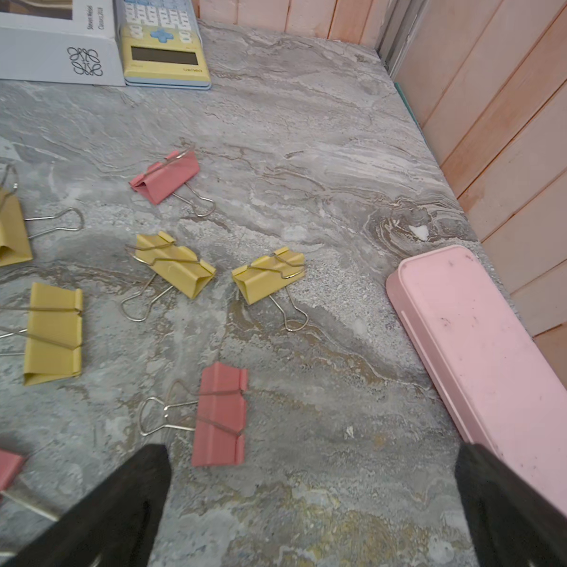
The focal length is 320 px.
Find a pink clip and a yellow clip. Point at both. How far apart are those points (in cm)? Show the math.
Pink clip: pixel (165, 176), depth ≈ 25.0 cm
Yellow clip: pixel (272, 272), depth ≈ 23.3 cm
Gap in the image plane ≈ 11.2 cm
Depth gap = 25.0 - 23.3 = 1.7 cm
Straight-line distance = √(gap in the image plane² + depth gap²) = √(11.2² + 1.7²) = 11.3 cm
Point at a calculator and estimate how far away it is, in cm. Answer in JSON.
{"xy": [161, 48], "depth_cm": 32.3}
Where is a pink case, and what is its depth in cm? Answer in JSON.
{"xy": [511, 406], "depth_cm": 22.4}
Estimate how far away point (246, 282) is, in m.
0.223
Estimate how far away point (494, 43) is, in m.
0.351
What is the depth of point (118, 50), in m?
0.283
